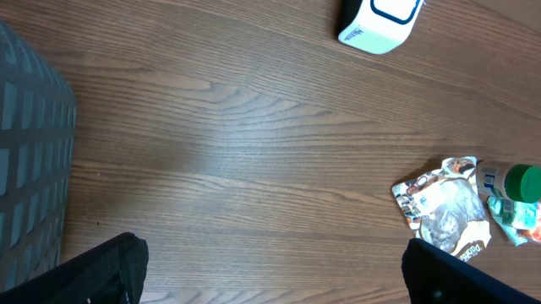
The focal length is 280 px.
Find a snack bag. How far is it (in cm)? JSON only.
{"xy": [438, 201], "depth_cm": 46.1}
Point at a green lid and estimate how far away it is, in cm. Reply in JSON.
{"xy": [522, 180], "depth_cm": 45.3}
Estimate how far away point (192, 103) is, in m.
0.356
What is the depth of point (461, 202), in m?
0.465
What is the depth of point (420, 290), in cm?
8.6
